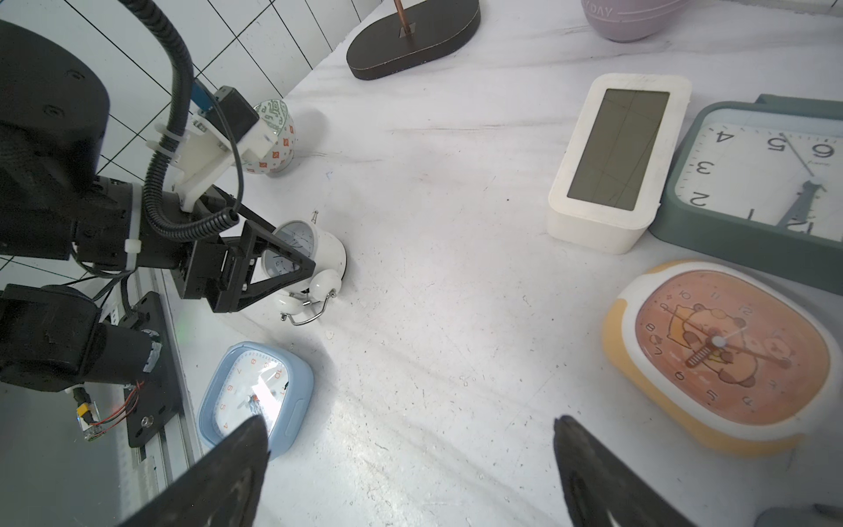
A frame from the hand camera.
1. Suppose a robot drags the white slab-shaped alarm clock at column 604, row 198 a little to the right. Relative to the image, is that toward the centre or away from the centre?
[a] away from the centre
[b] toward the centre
a
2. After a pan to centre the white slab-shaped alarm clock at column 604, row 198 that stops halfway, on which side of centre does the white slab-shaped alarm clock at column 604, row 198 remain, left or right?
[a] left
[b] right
b
